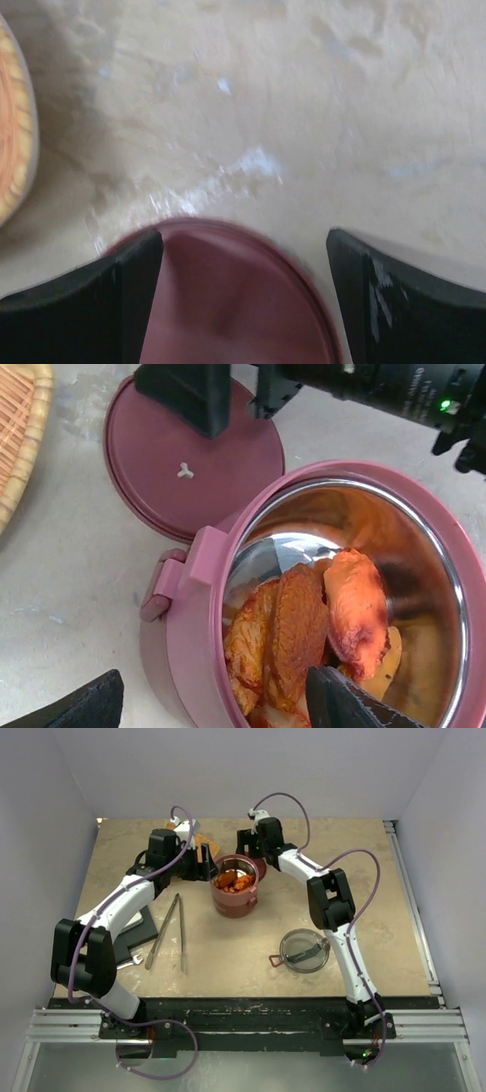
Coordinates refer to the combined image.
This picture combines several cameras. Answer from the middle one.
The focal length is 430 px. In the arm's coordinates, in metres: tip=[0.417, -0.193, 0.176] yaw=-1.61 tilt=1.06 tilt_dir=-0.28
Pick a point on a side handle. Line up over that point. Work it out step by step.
Side handle: at (207, 556)
Going straight down, the gripper lands at: (222, 671)
Gap right in the picture ≈ -0.008 m
Gap up in the picture ≈ 0.040 m
Picture right, in the arm's axes = (cos(yaw), sin(yaw)) = (cos(-1.61), sin(-1.61)) = (-0.039, -0.999)
Picture up, in the arm's axes = (-sin(yaw), cos(yaw)) = (0.999, -0.039)
Move = gap right * picture right + gap up * picture up = -0.008 * (-0.039, -0.999) + 0.040 * (0.999, -0.039) = (0.040, 0.006) m
Target = tip + move = (0.417, -0.193) + (0.040, 0.006) = (0.457, -0.187) m
Distance to move = sqrt(0.040^2 + 0.006^2) = 0.040 m
Lined up to begin with (within 0.02 m)? 0.040 >= 0.02, so no
